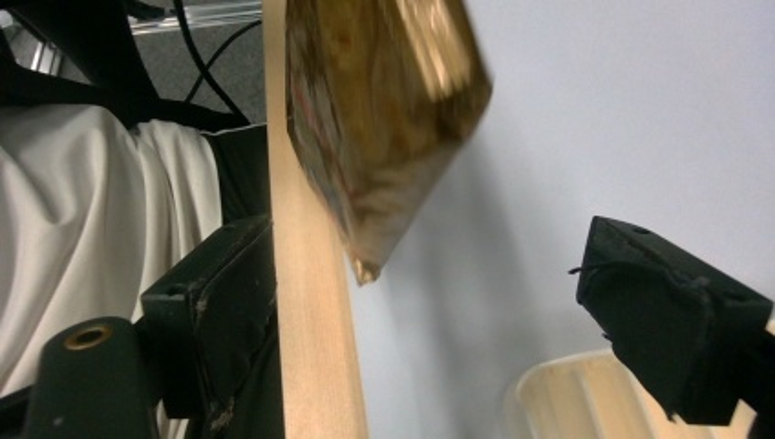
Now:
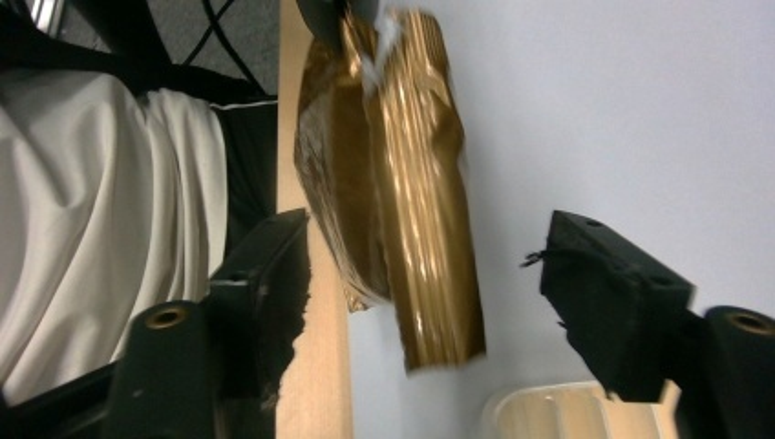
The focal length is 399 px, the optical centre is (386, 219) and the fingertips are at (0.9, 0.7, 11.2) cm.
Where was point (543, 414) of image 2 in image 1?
[568, 386]
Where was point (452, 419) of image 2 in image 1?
[475, 411]
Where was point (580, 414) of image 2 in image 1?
[606, 386]
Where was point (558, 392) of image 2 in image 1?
[580, 362]
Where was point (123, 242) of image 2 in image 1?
[116, 259]
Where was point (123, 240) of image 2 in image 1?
[116, 254]
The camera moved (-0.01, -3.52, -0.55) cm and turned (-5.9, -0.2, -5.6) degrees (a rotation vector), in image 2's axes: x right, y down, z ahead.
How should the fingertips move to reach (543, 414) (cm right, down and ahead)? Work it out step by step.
Match in image 1: (568, 386)
Lens distortion: small
Without the rotation = (568, 386) rotated by (5.9, 0.2, 5.6) degrees = (548, 356)
Parallax in y = 356 - 414 = -58 px
Pixels from centre = 356 - 219 = 137 px
Depth = (focal length * move down - pixels from centre * move ahead) / parallax = (399 * (-3.52) - 137 * (-0.55)) / (-58) = (-1404.48 - (-75.35)) / (-58) = -1329.13 / (-58) = 22.9 cm
Right of the camera ~ 9.1 cm
Down from the camera ~ 11.3 cm
Offset = (right, down, depth) - fingertips = (9.1, 11.3, 22.9) - (0.9, 0.7, 11.2) = (8.2, 10.6, 11.7) cm
Between the fingers? no
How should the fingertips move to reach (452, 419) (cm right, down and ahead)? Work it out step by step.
Match in image 1: (475, 411)
Lens distortion: small
Without the rotation = (475, 411) rotated by (5.9, 0.2, 5.6) degrees = (456, 370)
Parallax in y = 370 - 419 = -49 px
Pixels from centre = 370 - 219 = 151 px
Depth = (focal length * move down - pixels from centre * move ahead) / parallax = (399 * (-3.52) - 151 * (-0.55)) / (-49) = (-1404.48 - (-83.05)) / (-49) = -1321.43 / (-49) = 27.0 cm
Right of the camera = (x - centre x) * depth / focal length = (452 - 386) * 27.0 / 399 = 4.5 cm
Down from the camera = (y - centre y) * depth / focal length = (419 - 219) * 27.0 / 399 = 13.5 cm
Offset = (right, down, depth) - fingertips = (4.5, 13.5, 27.0) - (0.9, 0.7, 11.2) = (3.6, 12.8, 15.8) cm
Between the fingers? no
